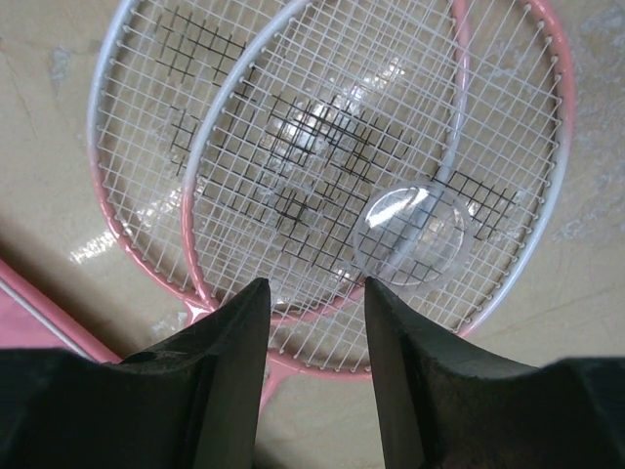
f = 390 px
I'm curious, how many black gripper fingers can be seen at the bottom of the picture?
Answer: Two black gripper fingers can be seen.
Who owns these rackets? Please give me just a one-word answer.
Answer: Unknown
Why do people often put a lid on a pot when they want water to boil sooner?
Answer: A lid traps heat and steam, so the water warms up faster.
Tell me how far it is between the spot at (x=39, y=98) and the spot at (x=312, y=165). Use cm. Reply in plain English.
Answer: A straight line from the spot at (x=39, y=98) to the spot at (x=312, y=165) would be 16.3 centimetres long.
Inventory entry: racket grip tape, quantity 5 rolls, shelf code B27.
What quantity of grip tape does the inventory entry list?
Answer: 5 rolls
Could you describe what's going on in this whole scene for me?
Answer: Pink and white rackets lie overlapping on a beige, shiny surface, with a clear round object resting on their strings. Two black gripper fingers reach in from the bottom, and part of something pink shows at the left edge.
